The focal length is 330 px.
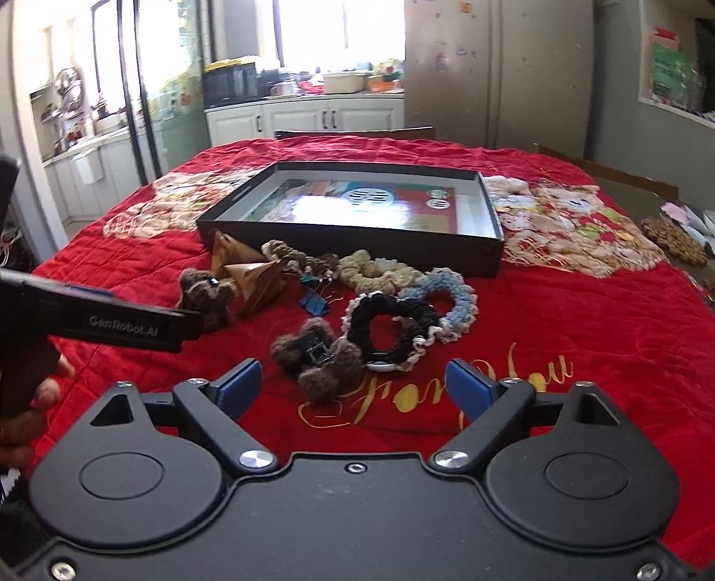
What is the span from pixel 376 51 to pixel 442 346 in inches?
91.34

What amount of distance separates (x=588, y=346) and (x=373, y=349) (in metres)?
0.176

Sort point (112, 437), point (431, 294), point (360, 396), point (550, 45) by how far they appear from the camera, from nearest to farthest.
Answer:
point (112, 437), point (360, 396), point (431, 294), point (550, 45)

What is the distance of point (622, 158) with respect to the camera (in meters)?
1.009

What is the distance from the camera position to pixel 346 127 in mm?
1842

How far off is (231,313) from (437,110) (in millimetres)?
1448

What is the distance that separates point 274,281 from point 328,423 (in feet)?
0.428

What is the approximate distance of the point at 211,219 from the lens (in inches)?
14.47

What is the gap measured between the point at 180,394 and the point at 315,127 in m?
2.063

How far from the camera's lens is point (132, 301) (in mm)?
290

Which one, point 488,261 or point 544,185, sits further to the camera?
point 544,185

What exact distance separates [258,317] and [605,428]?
24.9cm

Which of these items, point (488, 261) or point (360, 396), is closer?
point (360, 396)

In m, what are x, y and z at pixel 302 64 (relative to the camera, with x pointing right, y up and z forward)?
(-0.383, 1.586, 2.046)

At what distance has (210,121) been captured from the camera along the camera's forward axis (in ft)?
6.568

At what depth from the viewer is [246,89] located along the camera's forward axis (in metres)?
1.820

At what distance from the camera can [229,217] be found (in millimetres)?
397

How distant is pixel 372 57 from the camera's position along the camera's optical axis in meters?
1.911

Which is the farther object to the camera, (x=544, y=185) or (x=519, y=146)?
(x=519, y=146)

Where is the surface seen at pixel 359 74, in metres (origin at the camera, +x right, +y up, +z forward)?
(0.027, 1.271, 1.776)

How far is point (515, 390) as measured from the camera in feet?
0.268

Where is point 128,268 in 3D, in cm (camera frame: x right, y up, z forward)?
(-28.1, 1.5, 34.3)

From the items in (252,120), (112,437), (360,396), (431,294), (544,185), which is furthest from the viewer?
(252,120)
